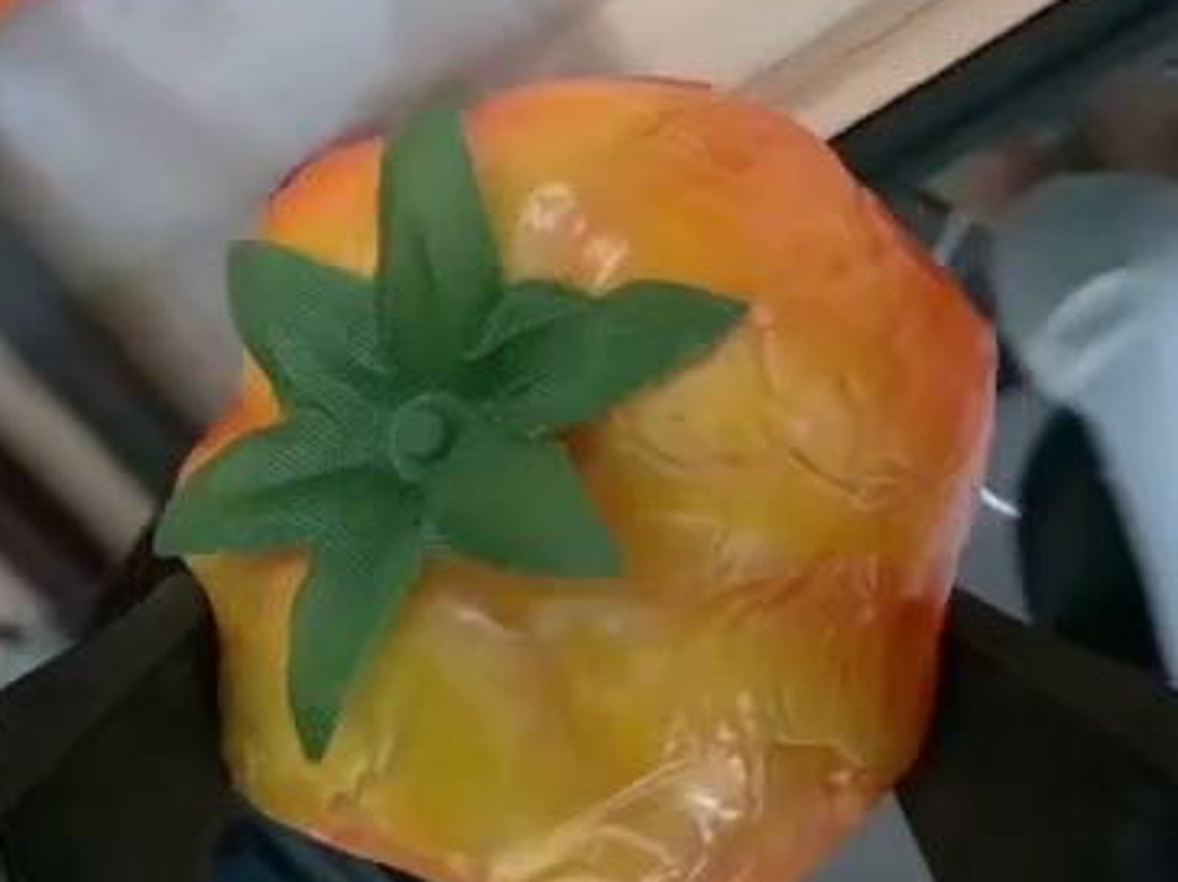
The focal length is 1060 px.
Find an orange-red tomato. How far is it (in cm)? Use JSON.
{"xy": [621, 740], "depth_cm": 8.1}
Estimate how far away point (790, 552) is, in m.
0.080
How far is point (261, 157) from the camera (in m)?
0.271
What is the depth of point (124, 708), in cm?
7.6
